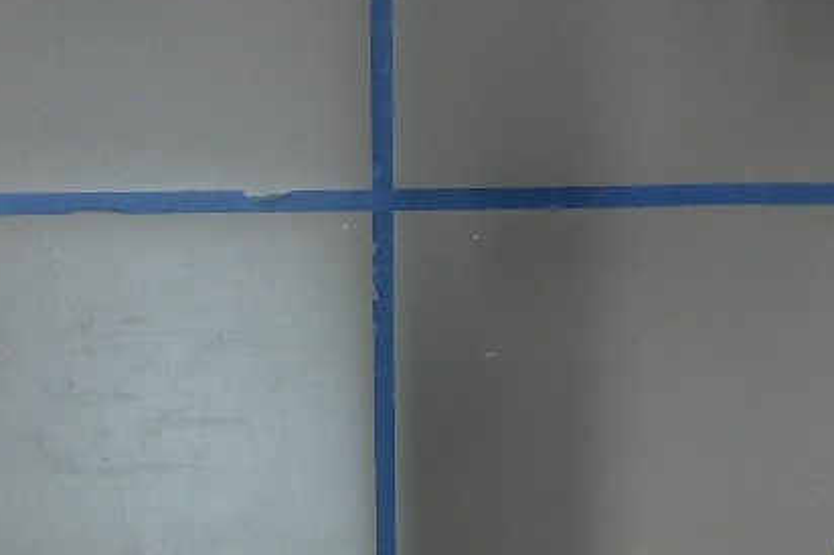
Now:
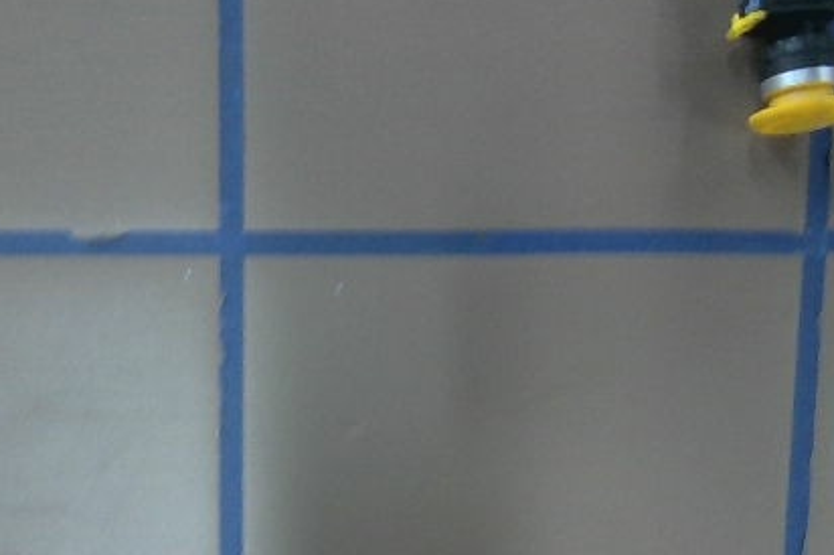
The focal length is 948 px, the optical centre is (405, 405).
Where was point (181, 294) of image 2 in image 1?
[341, 244]
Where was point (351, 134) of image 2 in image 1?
[488, 102]
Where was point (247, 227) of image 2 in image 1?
[397, 188]
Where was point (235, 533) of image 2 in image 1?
[387, 442]
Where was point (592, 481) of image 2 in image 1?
[686, 397]
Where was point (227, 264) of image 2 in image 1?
[379, 218]
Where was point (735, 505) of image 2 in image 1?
[808, 417]
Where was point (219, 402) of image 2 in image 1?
[373, 334]
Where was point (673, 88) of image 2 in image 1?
[773, 54]
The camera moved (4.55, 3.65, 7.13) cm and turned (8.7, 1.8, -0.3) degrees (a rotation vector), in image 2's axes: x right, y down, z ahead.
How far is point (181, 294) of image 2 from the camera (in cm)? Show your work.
In image 1: (341, 244)
Lens distortion: small
Corrected for the turn = (341, 244) rotated by (-8.7, -1.8, 0.3) degrees = (313, 389)
Disparity in x = 313 − 181 = 132 px
Pixels from centre = 313 − 405 = -92 px
Depth = (focal length × move right − pixels from centre × move ahead) ÷ disparity = (948 × 4.55 − (-92) × 7.13) ÷ 132 = (4313.4 − (-655.96)) ÷ 132 = 4969.36 ÷ 132 = 37.6 cm
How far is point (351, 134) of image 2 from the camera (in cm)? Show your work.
In image 1: (488, 102)
Lens distortion: small
Corrected for the turn = (488, 102) rotated by (-8.7, -1.8, 0.3) degrees = (457, 255)
Disparity in y = 255 − 134 = 121 px
Pixels from centre = 255 − 405 = -150 px
Depth = (focal length × move down − pixels from centre × move ahead) ÷ disparity = (948 × 3.65 − (-150) × 7.13) ÷ 121 = (3460.2 − (-1069.5)) ÷ 121 = 4529.7 ÷ 121 = 37.4 cm
